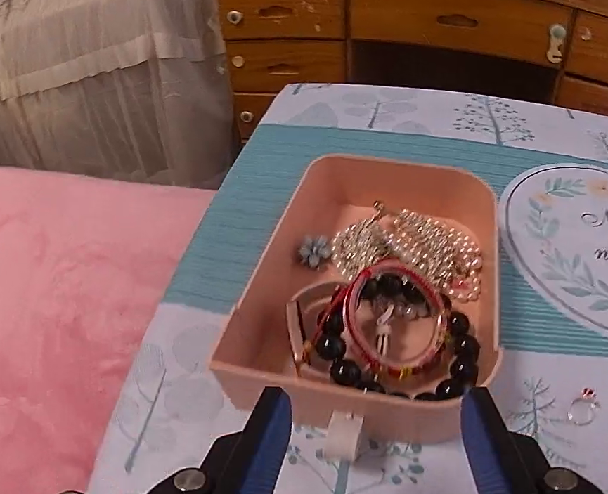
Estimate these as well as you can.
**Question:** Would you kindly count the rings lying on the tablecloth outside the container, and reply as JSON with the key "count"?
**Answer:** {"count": 1}

**Question:** Where along the depth axis is the spot at (244, 29), counting from the camera?
**Answer:** Looking through the camera, the spot at (244, 29) is about 99.1 cm away.

**Question:** Would you say the spot located at (583, 410) or the wooden desk located at (460, 27) is farther from the camera?
**Answer:** Of the spot located at (583, 410) and the wooden desk located at (460, 27), the camera is farther from the wooden desk.

**Question:** Could you estimate how far the spot located at (345, 435) is from the camera?
**Answer:** The distance between the lens and the spot located at (345, 435) is 18.1 cm.

**Question:** Camera-to-spot at (237, 469) range?
**Answer:** Looking through the camera, the spot at (237, 469) is about 8.1 cm away.

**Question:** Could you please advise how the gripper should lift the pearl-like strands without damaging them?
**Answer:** Grip gently and lift slowly, avoiding snags.

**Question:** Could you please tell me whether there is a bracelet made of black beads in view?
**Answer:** Yes, there is.

